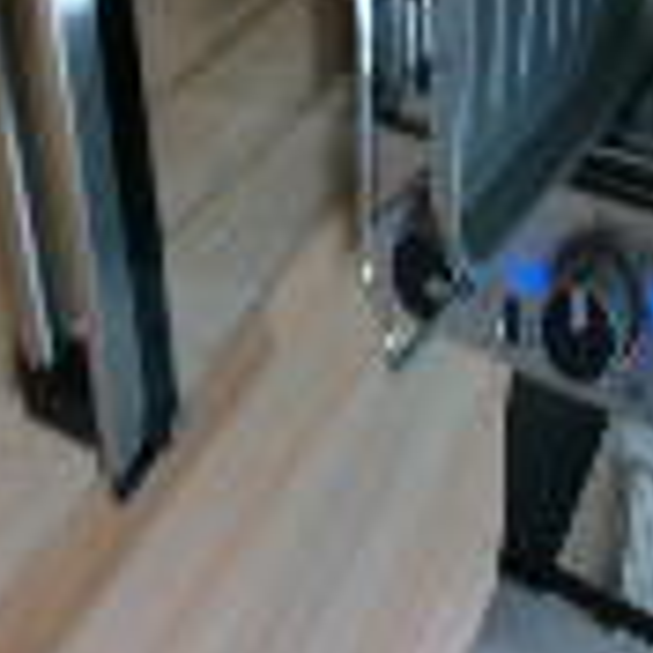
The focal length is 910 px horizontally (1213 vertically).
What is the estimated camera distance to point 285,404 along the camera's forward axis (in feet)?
1.34

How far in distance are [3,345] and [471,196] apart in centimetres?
14.1

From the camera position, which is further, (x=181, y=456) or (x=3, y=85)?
(x=181, y=456)

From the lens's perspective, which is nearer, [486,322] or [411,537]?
[486,322]

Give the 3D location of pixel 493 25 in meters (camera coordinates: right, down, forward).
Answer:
(0.050, -0.067, 0.270)

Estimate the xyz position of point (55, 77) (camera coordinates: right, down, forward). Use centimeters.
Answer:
(-5.9, -4.1, 20.3)

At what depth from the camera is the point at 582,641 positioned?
831 millimetres

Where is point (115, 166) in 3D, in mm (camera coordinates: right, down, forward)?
(-52, -29, 227)

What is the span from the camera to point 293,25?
0.35 metres

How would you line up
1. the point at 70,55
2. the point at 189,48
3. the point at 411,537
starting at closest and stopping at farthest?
the point at 70,55 < the point at 189,48 < the point at 411,537

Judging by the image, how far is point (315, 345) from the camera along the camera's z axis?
0.42m

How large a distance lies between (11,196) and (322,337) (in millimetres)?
205

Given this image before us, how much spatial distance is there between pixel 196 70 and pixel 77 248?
9.9cm

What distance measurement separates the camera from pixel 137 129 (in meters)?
0.23

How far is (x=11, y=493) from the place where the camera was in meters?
0.27

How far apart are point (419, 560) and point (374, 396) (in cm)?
14.6

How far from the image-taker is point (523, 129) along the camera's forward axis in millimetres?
307

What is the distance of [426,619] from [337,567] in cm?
16.9

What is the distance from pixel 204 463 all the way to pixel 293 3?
0.14 metres

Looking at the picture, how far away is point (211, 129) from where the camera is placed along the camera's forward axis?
0.32 meters

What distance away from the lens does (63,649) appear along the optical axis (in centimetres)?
30.5

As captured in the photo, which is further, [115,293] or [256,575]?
[256,575]

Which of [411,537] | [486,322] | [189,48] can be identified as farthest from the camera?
[411,537]
